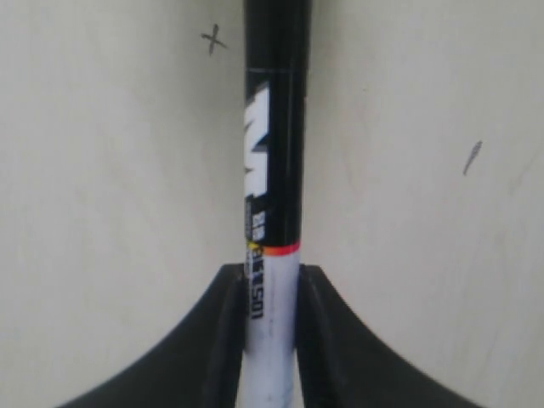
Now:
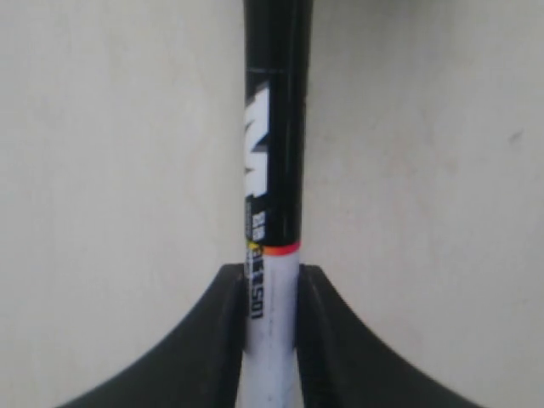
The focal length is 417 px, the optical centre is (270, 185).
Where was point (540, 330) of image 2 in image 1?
[492, 30]
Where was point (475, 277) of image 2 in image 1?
out of view
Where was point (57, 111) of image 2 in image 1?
out of view
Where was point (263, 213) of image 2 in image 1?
moved
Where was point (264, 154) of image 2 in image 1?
moved
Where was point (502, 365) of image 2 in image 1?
[455, 78]
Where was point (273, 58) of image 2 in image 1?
moved
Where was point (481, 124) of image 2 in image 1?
out of view
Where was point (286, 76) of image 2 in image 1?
moved
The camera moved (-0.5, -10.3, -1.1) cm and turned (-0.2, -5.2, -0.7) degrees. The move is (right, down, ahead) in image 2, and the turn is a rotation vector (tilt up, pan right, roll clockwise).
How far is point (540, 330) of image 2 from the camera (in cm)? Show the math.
In image 1: (492, 30)
Lens distortion: small
With the camera's turn undone = (492, 30) rotated by (0.2, 5.2, 0.7) degrees = (546, 23)
Shift in y = 23 − 330 = -307 px
Pixels from centre = 23 − 185 = -162 px
Depth = (focal length × move down − pixels from centre × move ahead) / shift = (417 × (-10.3) − (-162) × (-1.1)) / (-307) = (-4295.1 − 178.2) / (-307) = -4473.3 / (-307) = 14.6 cm
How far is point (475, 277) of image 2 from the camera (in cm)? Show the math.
In image 1: out of view, so can't triangulate
Estimated depth ≈ 14.4 cm
